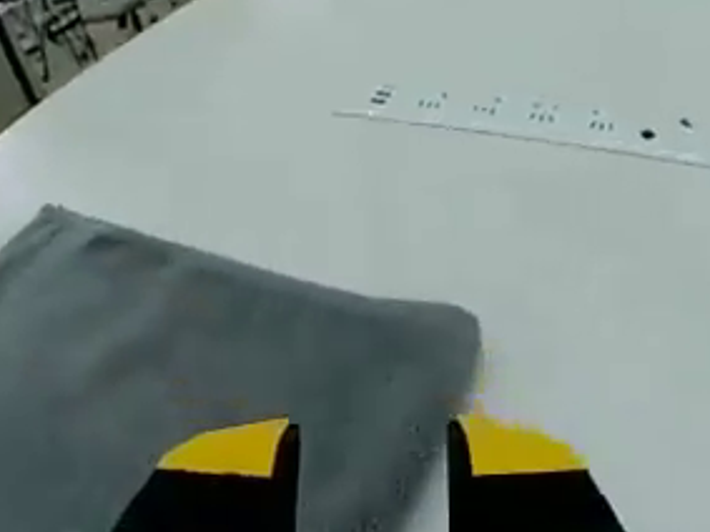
- the surface at (610, 352) depth from viewpoint (m): 0.213
- farther one between the surface at (455, 23) and the surface at (397, 176): surface at (455, 23)
- measured depth of the surface at (653, 46) (m): 0.374
- the surface at (171, 345) depth (from camera) (m): 0.264
- Euclidean the surface at (171, 345)–the surface at (146, 6) (m): 3.195
- farther from camera (the surface at (144, 43) vs the surface at (146, 6)): surface at (146, 6)
- distance between the surface at (653, 46) and the surface at (144, 43) (m): 0.639
